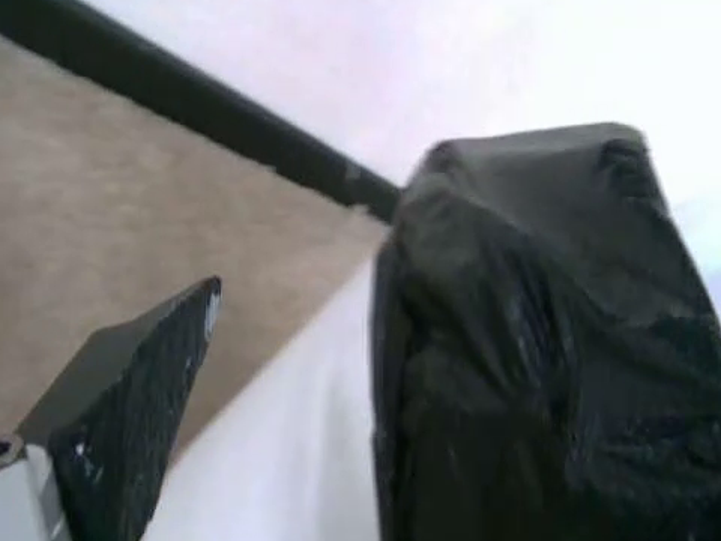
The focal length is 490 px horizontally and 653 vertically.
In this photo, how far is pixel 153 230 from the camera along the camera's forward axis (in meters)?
0.42

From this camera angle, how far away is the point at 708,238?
0.95m

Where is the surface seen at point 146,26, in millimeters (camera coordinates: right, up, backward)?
(-179, 152, -406)

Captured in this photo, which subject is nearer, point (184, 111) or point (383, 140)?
point (184, 111)

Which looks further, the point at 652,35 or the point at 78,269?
the point at 652,35

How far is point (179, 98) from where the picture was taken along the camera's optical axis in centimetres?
45.8

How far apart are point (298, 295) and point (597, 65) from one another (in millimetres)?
384

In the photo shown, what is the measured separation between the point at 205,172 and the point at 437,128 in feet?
0.86

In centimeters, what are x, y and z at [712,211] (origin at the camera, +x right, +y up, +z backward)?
(64.1, 8.1, -86.6)

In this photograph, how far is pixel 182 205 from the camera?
45.2cm

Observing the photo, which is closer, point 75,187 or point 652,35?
point 75,187

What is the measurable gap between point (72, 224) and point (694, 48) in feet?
2.13

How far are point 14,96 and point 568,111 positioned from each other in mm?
564

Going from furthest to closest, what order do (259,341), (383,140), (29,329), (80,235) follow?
(383,140), (259,341), (80,235), (29,329)

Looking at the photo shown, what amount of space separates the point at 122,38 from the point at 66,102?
61 millimetres

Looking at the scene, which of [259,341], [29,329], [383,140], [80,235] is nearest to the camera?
[29,329]

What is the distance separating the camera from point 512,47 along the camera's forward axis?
0.50 m

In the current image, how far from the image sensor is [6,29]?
0.38 m

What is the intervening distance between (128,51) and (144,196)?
92 millimetres

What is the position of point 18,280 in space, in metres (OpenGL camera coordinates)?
(-0.235, -0.005, -0.331)

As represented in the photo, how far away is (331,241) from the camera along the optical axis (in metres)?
0.58

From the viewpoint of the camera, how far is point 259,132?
1.673ft

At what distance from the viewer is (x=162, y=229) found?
1.404 ft
